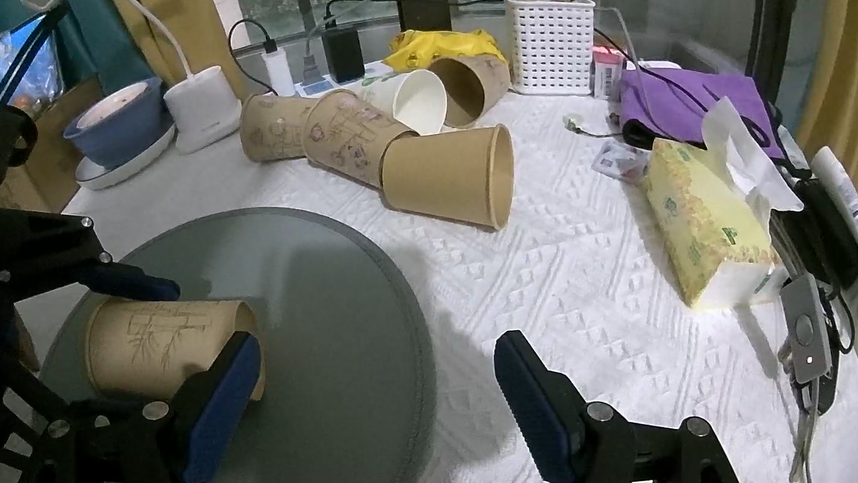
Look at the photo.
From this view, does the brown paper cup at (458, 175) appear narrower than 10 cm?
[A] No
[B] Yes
[B]
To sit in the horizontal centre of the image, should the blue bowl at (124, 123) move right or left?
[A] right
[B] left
[A]
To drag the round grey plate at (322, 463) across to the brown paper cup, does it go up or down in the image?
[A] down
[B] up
[B]
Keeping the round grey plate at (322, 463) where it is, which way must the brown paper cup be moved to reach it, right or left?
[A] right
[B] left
[B]
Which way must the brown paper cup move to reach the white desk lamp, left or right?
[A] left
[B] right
[A]
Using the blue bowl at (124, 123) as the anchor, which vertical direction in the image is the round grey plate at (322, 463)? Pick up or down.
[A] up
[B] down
[B]
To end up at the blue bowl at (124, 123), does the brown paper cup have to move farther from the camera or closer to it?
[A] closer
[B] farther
[B]
